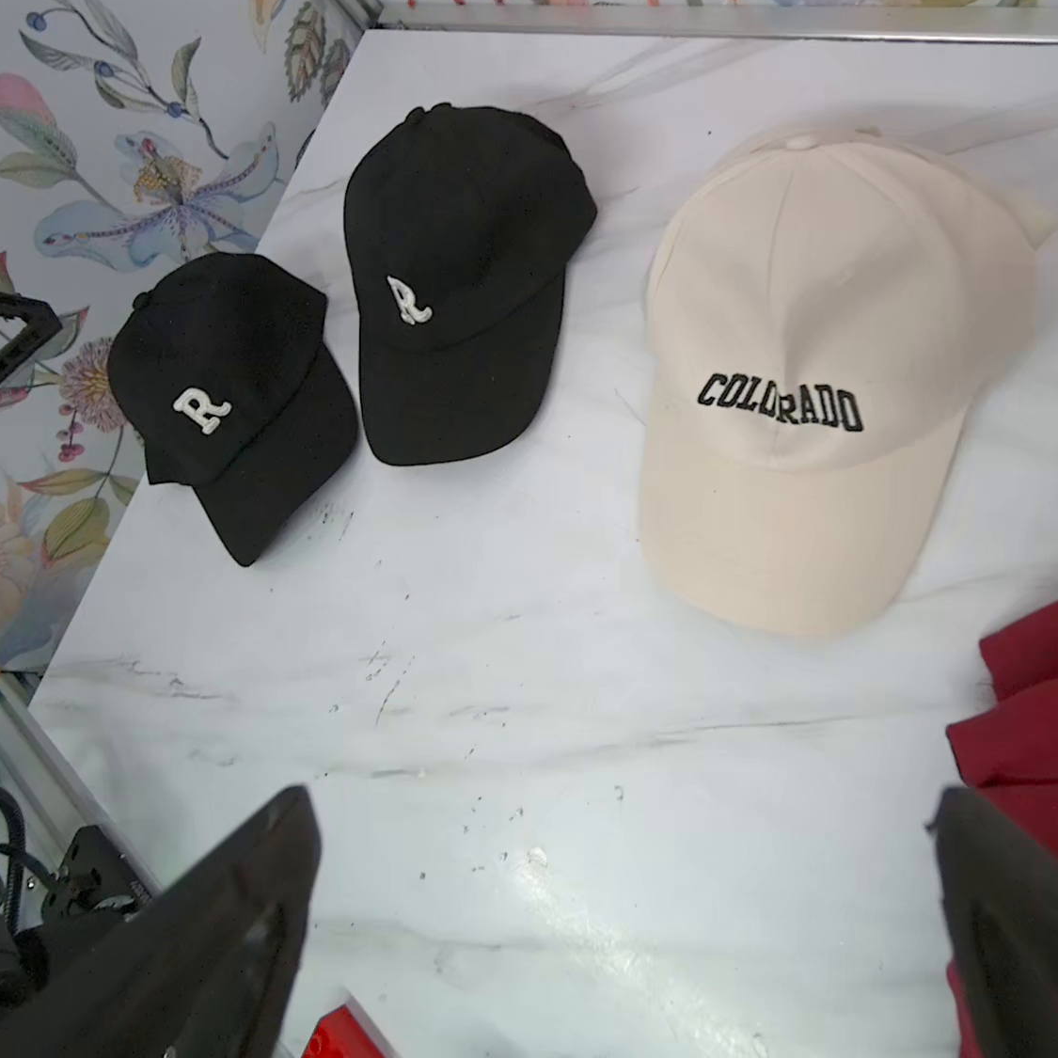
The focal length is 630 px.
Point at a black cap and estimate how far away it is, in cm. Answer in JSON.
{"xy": [465, 201], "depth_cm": 39.3}
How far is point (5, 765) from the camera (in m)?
0.571
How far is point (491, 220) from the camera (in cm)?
40.2
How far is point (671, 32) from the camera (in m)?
0.502
